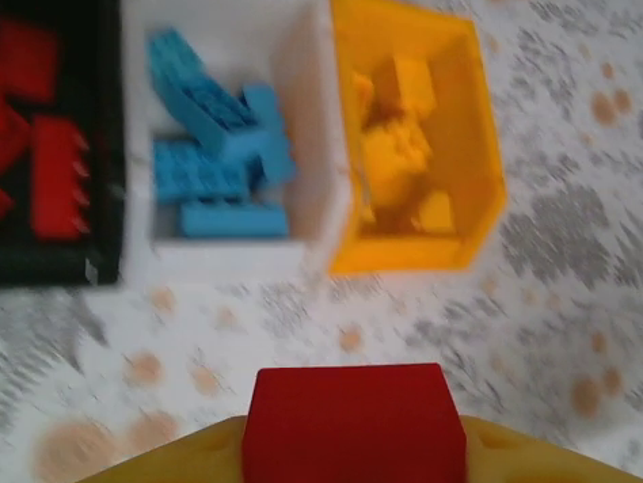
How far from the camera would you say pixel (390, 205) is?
Approx. 405 mm
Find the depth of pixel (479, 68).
Approx. 379 mm
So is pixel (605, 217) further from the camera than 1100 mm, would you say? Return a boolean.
False
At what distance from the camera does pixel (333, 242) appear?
Approx. 321 mm
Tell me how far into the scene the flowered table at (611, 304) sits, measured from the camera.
Approx. 498 mm
